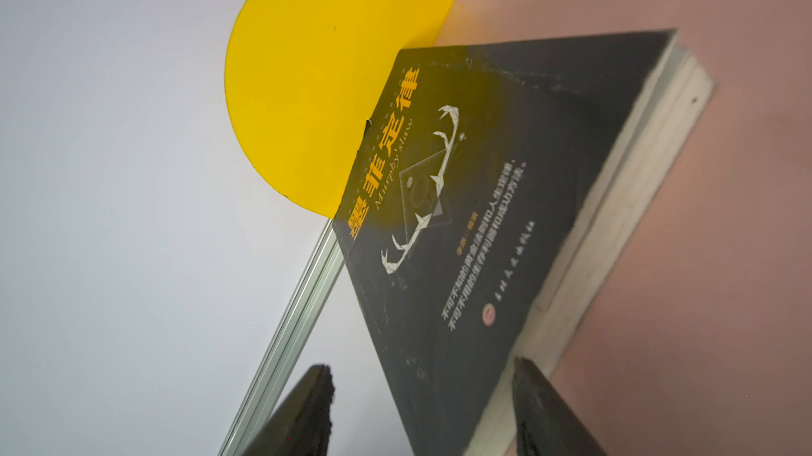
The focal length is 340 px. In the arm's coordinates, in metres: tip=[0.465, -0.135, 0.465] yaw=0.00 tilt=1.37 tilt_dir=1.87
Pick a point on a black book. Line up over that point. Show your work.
Black book: pixel (518, 151)
Spot straight below the gripper: (489, 393)
Offset right in the picture ≈ 0.037 m
Offset up in the picture ≈ 0.067 m
Picture right, in the arm's axes = (cos(yaw), sin(yaw)) = (cos(0.00), sin(0.00)) = (1.000, 0.000)
Picture up, in the arm's axes = (-sin(yaw), cos(yaw)) = (0.000, 1.000)
Move = offset right × picture right + offset up × picture up = 0.037 × (1.000, 0.000) + 0.067 × (0.000, 1.000) = (0.037, 0.067) m
Target = tip + move = (0.465, -0.135) + (0.037, 0.067) = (0.502, -0.068) m
Length of the move = √(0.037² + 0.067²) = 0.077 m
Lined up already (within 0.02 m)? 0.077 ≥ 0.02, so no
